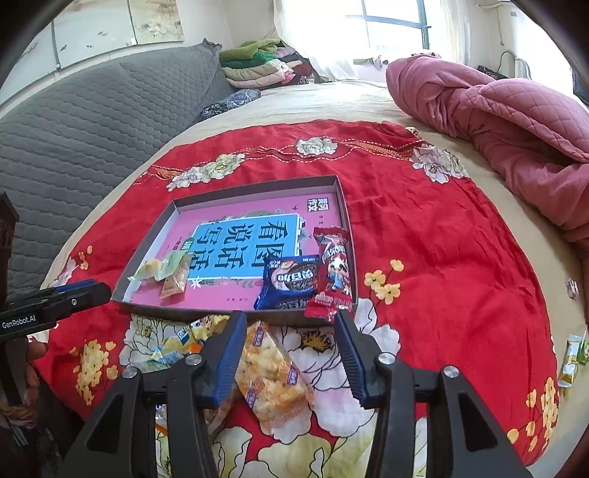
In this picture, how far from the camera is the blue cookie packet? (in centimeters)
21.2 cm
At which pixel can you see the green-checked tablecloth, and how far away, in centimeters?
I don't see any green-checked tablecloth in this image.
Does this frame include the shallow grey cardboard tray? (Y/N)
Y
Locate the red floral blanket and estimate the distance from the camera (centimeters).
(423, 235), 25.4 cm
